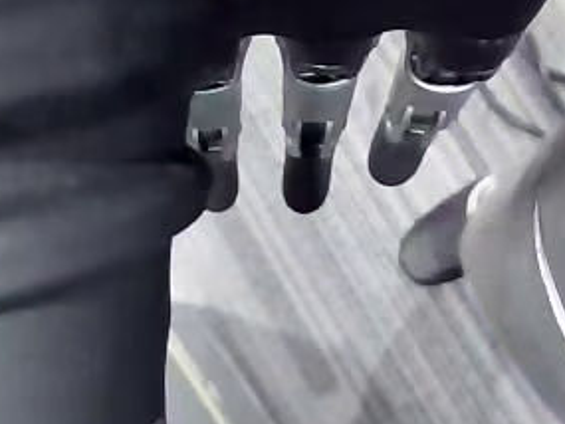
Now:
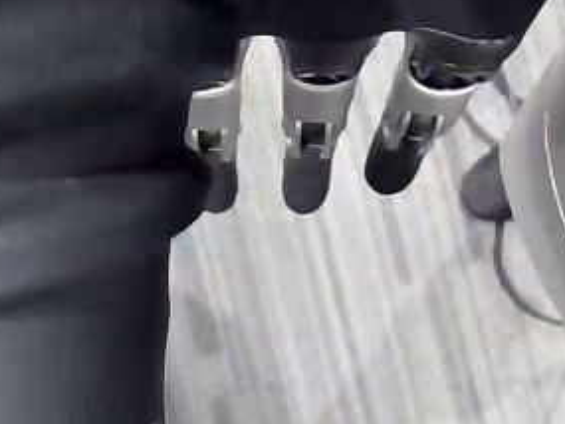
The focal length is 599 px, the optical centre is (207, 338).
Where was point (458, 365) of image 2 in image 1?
out of view
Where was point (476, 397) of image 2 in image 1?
out of view
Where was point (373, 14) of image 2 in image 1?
on the gripper
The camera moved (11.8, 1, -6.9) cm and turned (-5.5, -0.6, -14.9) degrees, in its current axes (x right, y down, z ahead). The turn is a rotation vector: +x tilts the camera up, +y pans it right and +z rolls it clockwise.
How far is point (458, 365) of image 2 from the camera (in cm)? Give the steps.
Match in image 1: out of view, so can't triangulate
Depth ≈ 58.5 cm
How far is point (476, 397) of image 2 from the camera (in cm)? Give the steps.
Match in image 1: out of view, so can't triangulate
Depth ≈ 58.0 cm
